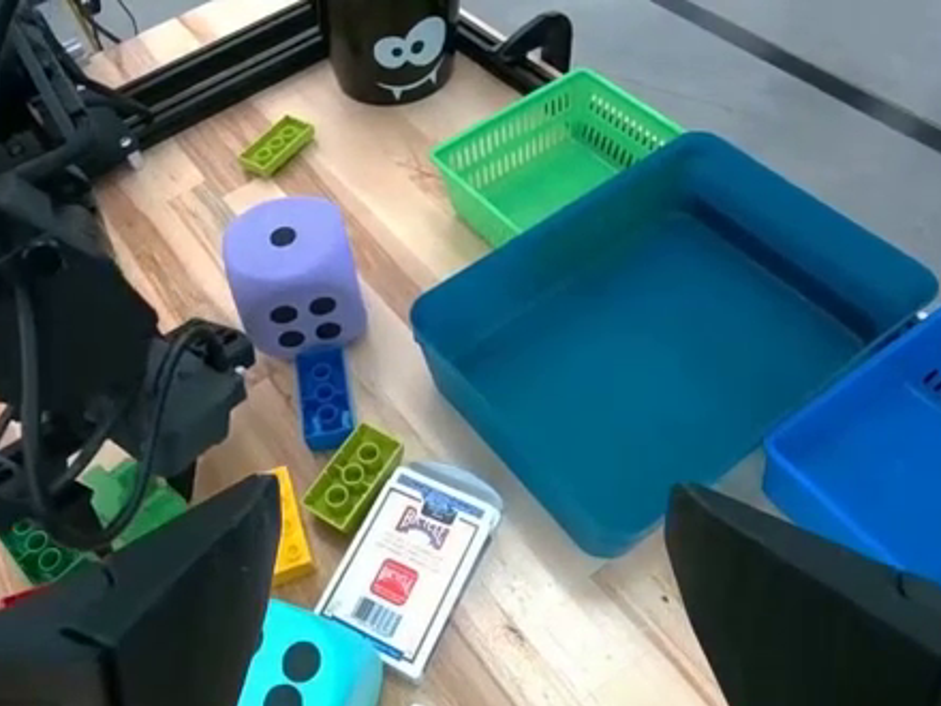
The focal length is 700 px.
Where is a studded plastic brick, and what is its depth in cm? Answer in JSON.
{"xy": [345, 490], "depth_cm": 40.6}
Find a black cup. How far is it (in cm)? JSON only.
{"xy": [392, 35], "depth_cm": 56.3}
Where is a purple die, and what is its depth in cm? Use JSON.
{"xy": [287, 247], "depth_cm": 43.2}
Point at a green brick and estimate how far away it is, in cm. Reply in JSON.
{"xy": [287, 135], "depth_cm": 59.8}
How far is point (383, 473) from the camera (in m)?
0.412
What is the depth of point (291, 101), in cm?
64.4
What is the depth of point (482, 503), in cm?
39.9
